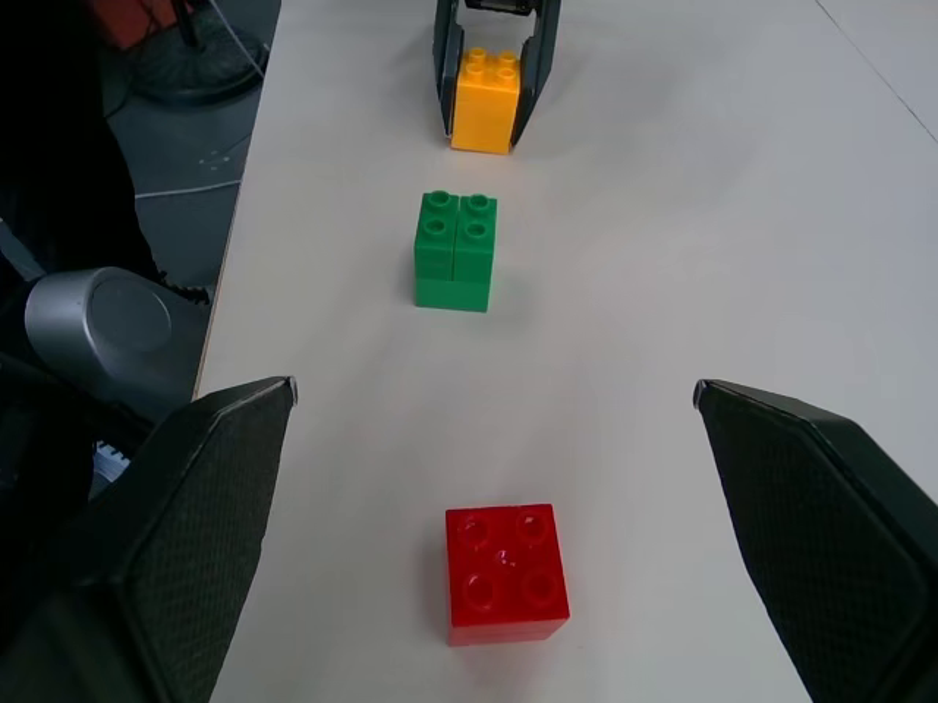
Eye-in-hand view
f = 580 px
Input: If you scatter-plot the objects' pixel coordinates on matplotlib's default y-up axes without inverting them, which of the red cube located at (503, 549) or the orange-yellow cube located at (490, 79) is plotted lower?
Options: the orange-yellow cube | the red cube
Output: the orange-yellow cube
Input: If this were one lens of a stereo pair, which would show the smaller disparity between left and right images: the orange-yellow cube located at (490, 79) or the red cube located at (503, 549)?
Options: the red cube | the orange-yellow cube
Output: the orange-yellow cube
